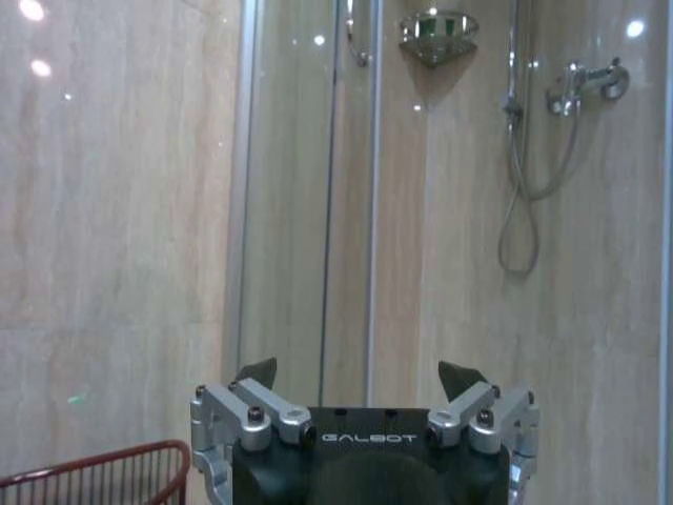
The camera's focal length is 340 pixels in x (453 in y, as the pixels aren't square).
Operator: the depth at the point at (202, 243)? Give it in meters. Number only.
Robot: 0.862
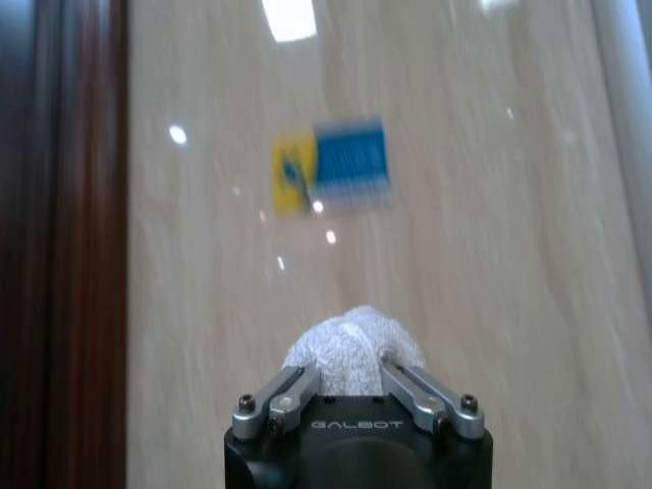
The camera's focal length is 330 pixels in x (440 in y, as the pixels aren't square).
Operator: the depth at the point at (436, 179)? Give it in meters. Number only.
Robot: 0.335
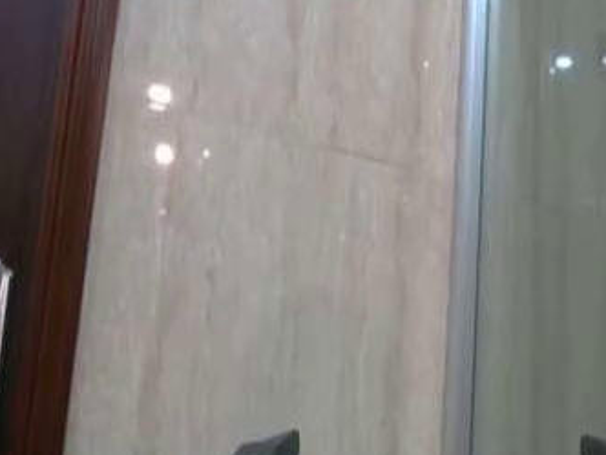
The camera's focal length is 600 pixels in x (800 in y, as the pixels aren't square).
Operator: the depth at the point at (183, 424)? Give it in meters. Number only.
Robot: 0.785
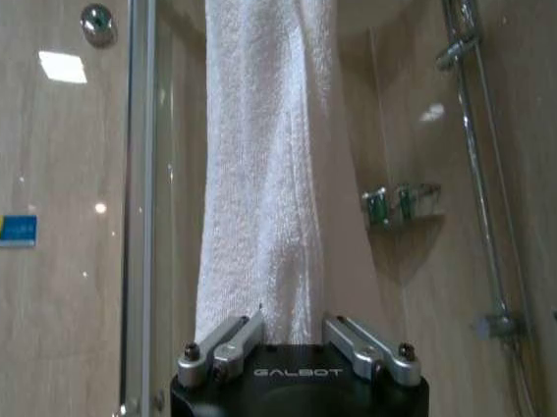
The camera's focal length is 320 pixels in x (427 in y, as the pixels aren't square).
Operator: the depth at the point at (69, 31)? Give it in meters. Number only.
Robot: 0.905
